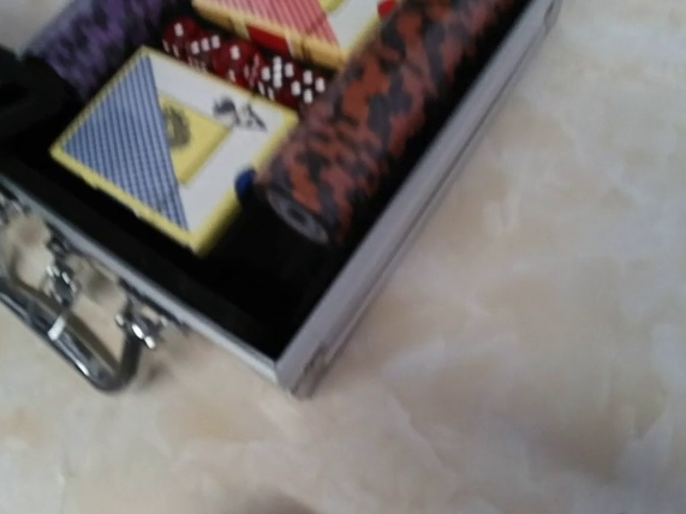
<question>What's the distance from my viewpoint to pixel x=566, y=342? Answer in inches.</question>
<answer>Looks like 7.9 in.</answer>
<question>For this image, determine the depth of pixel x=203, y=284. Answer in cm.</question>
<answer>Its depth is about 20.1 cm.</answer>
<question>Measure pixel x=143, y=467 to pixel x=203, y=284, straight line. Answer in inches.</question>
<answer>They're about 2.8 in apart.</answer>
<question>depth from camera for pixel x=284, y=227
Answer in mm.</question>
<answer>Maybe 216 mm.</answer>
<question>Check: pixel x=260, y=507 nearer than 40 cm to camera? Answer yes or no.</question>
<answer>Yes</answer>
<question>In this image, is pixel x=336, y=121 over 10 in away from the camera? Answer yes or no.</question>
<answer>No</answer>
